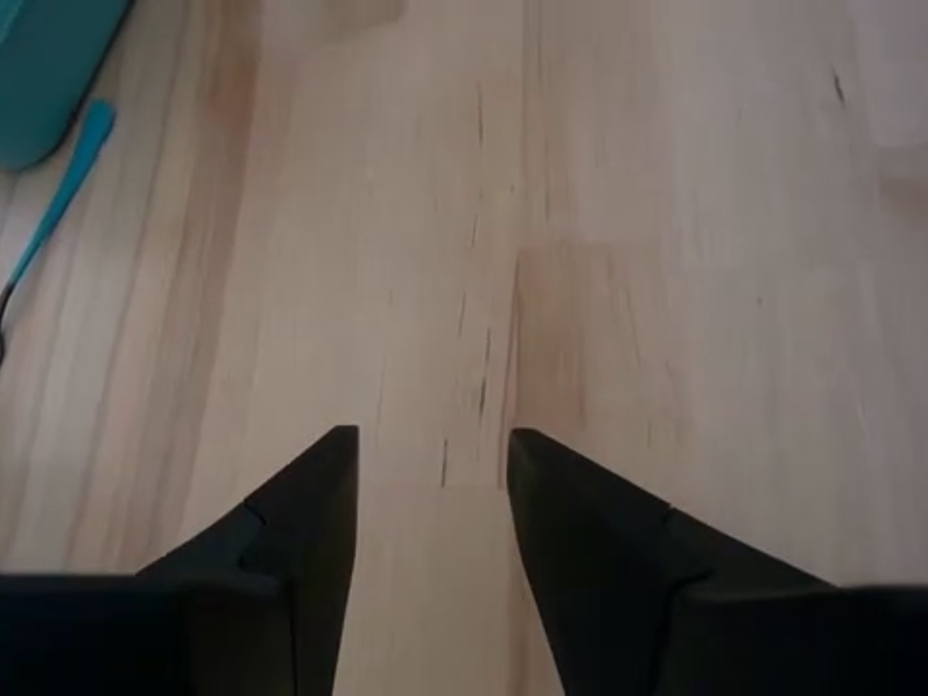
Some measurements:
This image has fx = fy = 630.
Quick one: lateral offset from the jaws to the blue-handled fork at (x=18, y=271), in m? Roughly 0.180m left.
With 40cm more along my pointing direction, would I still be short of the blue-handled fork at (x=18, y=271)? Nope.
